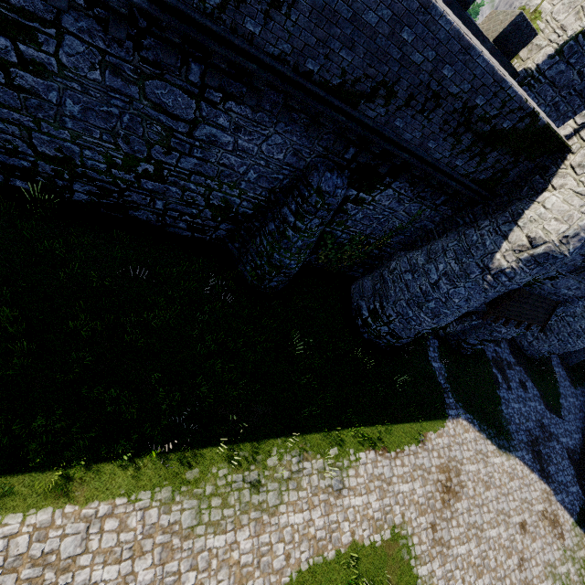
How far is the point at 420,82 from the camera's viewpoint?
24.0 feet

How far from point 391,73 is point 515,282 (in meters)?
8.92

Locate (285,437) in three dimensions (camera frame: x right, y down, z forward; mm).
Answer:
(-258, 5445, 10992)

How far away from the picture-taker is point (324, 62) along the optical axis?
670 cm

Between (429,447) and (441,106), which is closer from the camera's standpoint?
(441,106)

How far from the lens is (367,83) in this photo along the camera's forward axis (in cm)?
721

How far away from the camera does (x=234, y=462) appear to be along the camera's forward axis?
8.97m

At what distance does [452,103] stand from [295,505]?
44.0ft

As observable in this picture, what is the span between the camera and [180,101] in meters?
7.63

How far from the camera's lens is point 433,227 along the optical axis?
13781 mm

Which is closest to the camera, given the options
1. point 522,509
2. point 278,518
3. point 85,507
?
point 85,507

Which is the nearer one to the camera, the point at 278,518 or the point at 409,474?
the point at 278,518

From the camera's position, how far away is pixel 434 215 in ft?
42.8

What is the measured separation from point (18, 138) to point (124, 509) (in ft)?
34.7

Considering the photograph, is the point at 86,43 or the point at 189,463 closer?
the point at 86,43

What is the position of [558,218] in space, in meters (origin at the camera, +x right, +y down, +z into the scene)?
(8.70, -2.40, 9.55)

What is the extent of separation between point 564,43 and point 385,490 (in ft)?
59.2

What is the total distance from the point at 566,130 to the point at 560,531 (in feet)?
72.0

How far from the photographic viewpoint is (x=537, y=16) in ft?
37.0

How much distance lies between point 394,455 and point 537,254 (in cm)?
998

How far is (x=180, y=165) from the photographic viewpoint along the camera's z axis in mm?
9414

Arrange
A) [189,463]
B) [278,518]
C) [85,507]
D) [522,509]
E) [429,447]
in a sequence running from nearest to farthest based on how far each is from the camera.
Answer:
1. [85,507]
2. [189,463]
3. [278,518]
4. [429,447]
5. [522,509]

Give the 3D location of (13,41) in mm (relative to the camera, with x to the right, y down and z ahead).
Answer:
(-5937, -5335, 6219)
